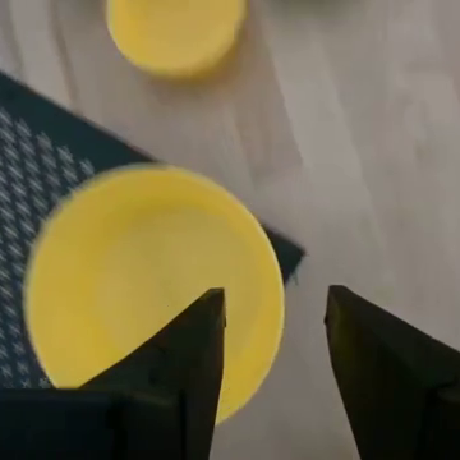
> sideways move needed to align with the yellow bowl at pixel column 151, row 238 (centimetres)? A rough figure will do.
Left: 5 centimetres
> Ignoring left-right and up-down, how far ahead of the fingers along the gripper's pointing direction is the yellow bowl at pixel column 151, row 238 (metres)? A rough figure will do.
0.11 metres
